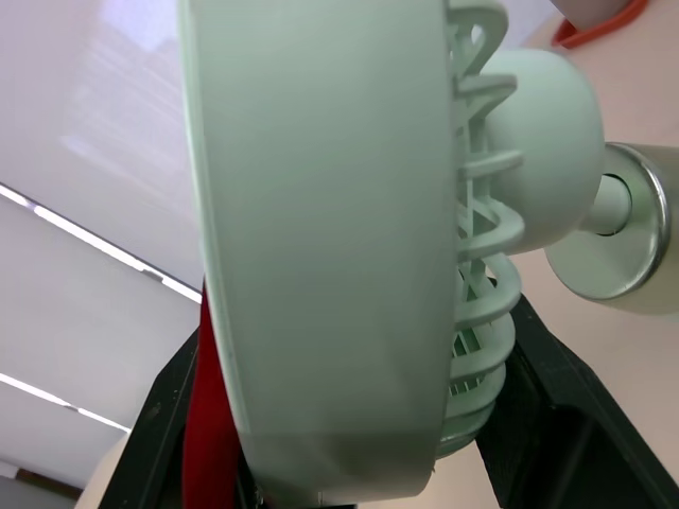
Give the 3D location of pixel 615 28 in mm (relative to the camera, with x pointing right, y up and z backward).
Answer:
(302, 247, -450)

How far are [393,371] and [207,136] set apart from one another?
0.043 meters

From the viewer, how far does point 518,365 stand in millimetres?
63

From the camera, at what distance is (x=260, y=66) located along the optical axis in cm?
5.6

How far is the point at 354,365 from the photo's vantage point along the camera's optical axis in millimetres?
62

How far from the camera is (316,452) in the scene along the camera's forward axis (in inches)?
2.39

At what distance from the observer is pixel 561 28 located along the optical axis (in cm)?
53.0

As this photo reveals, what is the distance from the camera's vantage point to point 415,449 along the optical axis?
2.39 inches

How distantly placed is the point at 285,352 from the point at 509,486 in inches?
1.57

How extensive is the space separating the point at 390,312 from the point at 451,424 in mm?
20

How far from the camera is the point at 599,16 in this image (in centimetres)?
45.0

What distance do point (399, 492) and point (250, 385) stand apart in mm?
30

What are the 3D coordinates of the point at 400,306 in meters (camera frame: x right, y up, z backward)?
(0.009, -0.008, -0.061)

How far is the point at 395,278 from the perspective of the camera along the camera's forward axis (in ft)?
0.199

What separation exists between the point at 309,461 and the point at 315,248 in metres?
0.032

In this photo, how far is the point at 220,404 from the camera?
0.063 meters

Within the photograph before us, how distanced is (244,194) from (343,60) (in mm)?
23

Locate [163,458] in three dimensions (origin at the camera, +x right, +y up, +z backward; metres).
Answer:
(-0.025, -0.029, -0.059)
